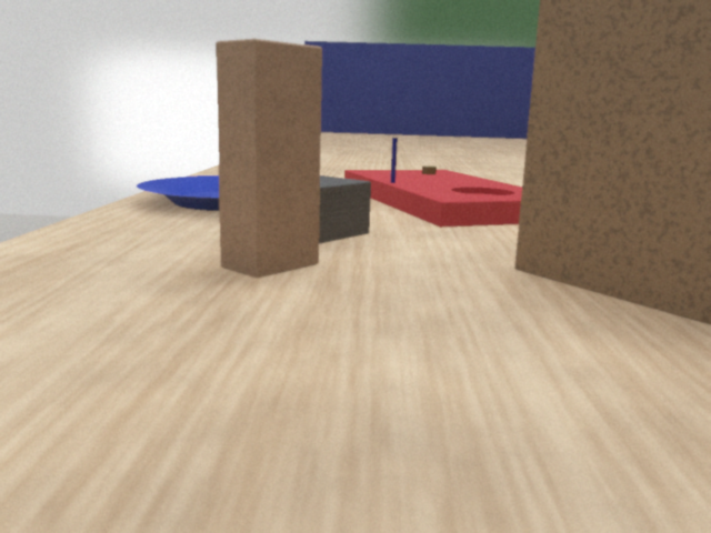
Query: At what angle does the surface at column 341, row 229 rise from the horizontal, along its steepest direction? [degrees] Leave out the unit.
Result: 90
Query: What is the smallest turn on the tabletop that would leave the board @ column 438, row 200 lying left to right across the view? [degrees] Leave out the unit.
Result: 71
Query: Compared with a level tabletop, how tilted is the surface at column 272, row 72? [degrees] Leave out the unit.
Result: 90
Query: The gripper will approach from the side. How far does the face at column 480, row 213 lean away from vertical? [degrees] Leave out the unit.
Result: 0
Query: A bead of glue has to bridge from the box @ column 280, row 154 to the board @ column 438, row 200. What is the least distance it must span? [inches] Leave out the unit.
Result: 5.4
